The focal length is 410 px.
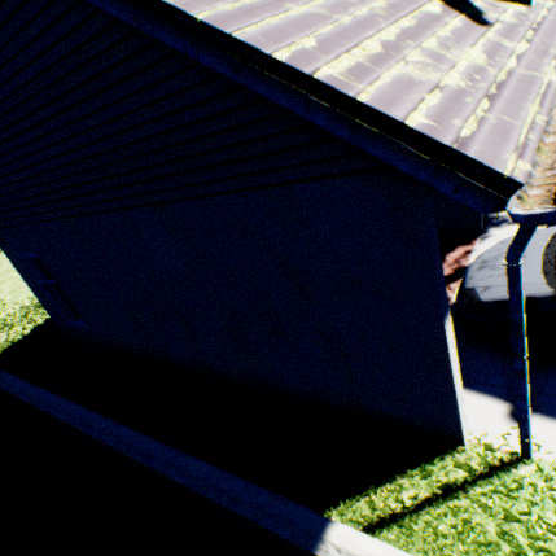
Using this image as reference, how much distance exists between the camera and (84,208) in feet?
20.8

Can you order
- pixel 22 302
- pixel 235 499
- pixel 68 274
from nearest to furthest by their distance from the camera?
pixel 235 499 < pixel 68 274 < pixel 22 302

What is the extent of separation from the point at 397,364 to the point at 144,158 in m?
3.87

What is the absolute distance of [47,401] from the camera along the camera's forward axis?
23.4 ft

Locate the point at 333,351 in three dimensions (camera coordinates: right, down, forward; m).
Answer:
(0.67, 0.94, 5.29)

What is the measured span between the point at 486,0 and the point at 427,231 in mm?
3753

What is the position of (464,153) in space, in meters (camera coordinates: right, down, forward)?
(1.15, -0.77, 2.76)

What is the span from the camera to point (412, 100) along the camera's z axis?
3.08 m

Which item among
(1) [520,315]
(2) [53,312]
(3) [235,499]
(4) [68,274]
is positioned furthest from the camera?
(2) [53,312]

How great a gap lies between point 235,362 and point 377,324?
9.40 feet

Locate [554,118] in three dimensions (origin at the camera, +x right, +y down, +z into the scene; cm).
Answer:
(242, -141, 400)

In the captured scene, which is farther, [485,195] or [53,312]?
[53,312]

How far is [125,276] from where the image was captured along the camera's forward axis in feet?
22.8

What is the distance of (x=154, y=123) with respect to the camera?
458 centimetres

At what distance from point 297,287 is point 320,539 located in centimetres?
257

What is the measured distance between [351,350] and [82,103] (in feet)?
14.7

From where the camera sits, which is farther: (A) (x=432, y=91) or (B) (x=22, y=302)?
(B) (x=22, y=302)

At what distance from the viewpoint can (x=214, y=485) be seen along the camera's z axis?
4.61 m

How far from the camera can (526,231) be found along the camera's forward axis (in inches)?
133

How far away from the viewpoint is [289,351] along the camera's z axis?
5777mm

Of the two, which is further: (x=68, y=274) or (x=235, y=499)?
(x=68, y=274)

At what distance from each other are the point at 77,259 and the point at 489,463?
7.15 meters

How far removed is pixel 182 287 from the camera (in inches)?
245
